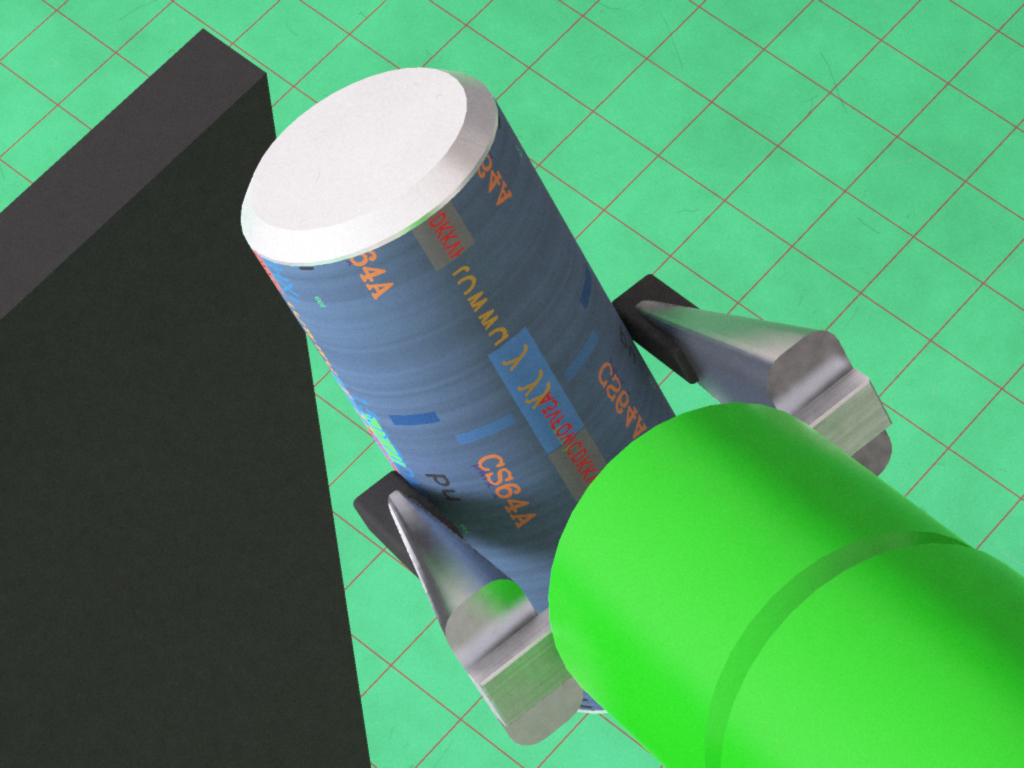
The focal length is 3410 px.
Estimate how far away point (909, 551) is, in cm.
54.4
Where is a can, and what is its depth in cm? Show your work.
Pixel: (453, 308)
Edges: (354, 406), (585, 257)
Size in pixels = √((585 − 354)² + (406 − 257)²) = 275 px
Real size ≈ 5.2 cm
Distance = focal length × real size ÷ size in pixels = 3410 × 5.2 ÷ 275 = 64.5 cm
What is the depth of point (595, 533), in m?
0.583
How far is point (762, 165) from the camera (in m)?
1.823
